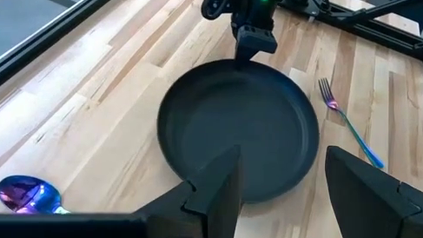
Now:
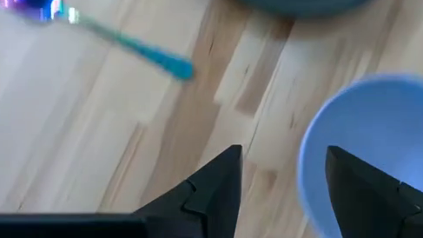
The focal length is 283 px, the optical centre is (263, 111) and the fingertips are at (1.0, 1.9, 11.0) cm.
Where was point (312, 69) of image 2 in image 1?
out of view
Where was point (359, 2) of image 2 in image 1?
[288, 188]
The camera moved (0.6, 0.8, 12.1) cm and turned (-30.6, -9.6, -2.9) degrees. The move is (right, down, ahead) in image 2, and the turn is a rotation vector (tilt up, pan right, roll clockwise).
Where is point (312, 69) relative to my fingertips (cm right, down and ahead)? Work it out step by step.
In image 1: out of view, so can't triangulate
Estimated depth ≈ 28.8 cm
Right of the camera = (x - centre x) * depth / focal length = (312 - 263) * 28.8 / 283 = 5.0 cm
Down from the camera = (y - centre y) * depth / focal length = (69 - 111) * 28.8 / 283 = -4.3 cm
Offset = (right, down, depth) - fingertips = (5.0, -4.3, 28.8) - (1.0, 1.9, 11.0) = (4.0, -6.2, 17.8) cm
Between the fingers? no
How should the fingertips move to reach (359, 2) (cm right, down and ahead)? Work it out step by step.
In image 1: (288, 188)
Lens distortion: small, but the point shifts too little to triangulate reliably
Estimated depth ≈ 28.4 cm
Right of the camera = (x - centre x) * depth / focal length = (359 - 263) * 28.4 / 283 = 9.6 cm
Down from the camera = (y - centre y) * depth / focal length = (2 - 111) * 28.4 / 283 = -10.9 cm
Offset = (right, down, depth) - fingertips = (9.6, -10.9, 28.4) - (1.0, 1.9, 11.0) = (8.6, -12.8, 17.4) cm
Between the fingers? no
